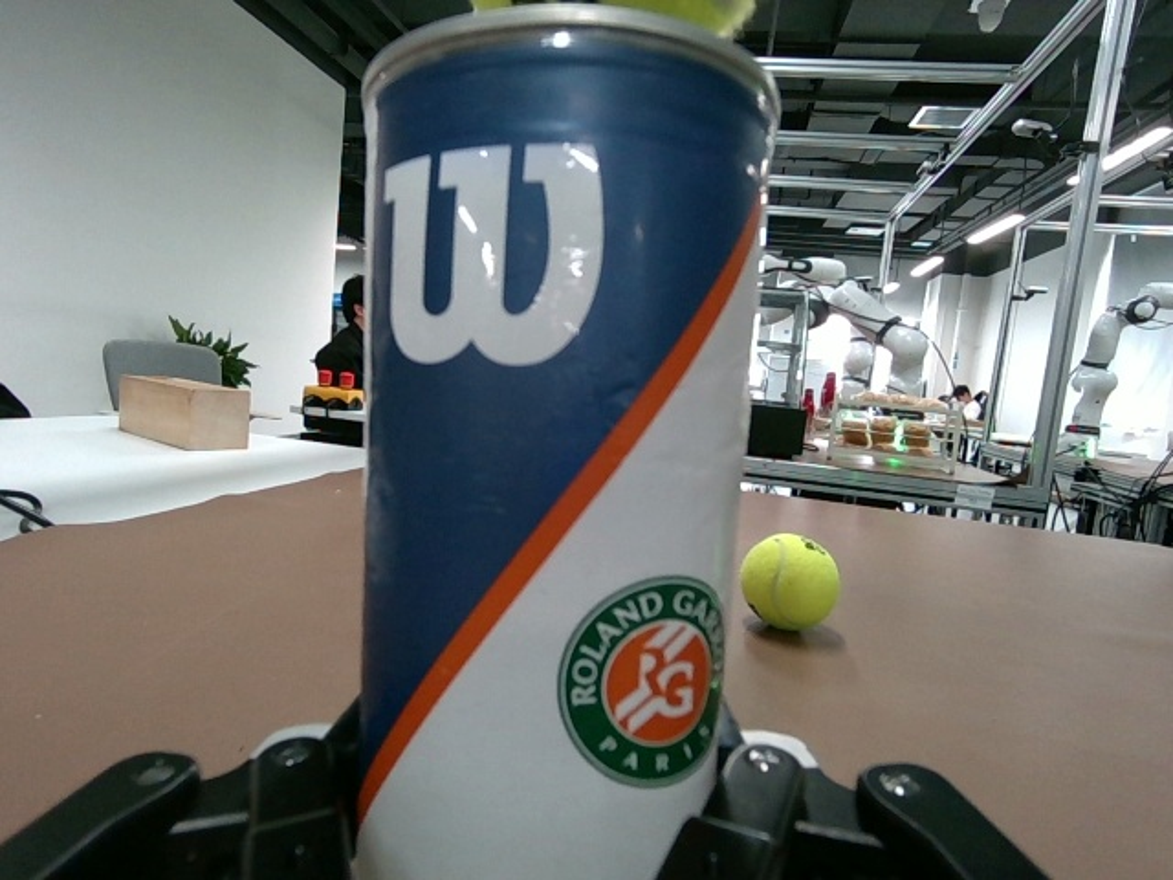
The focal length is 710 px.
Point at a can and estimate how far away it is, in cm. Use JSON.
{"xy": [569, 165], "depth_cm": 9.2}
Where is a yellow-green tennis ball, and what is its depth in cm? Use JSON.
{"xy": [789, 572], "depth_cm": 47.6}
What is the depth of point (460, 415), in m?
0.097
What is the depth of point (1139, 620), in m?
0.611
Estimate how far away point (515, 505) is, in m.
0.097
